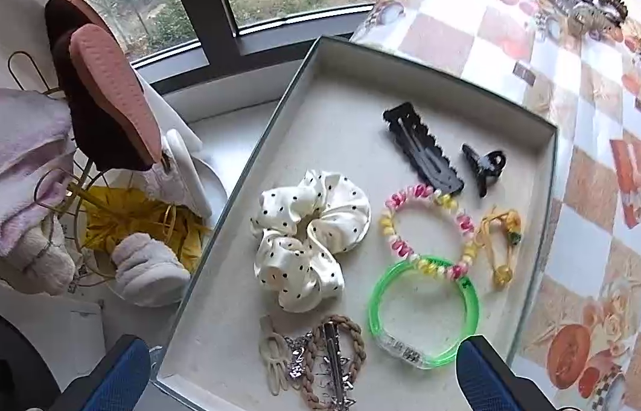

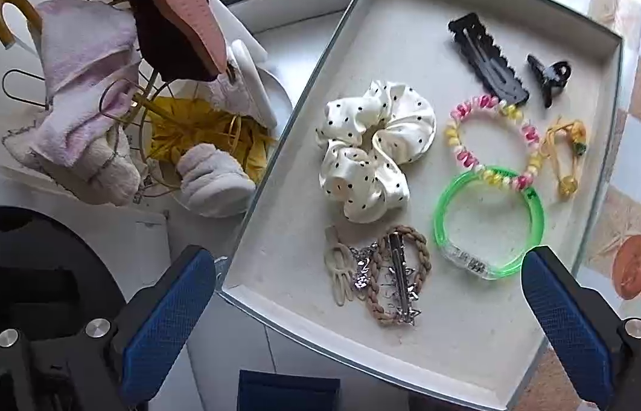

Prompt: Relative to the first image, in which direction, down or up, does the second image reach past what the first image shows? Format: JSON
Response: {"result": "down"}

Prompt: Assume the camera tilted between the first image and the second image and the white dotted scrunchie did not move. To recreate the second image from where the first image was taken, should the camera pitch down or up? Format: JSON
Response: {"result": "down"}

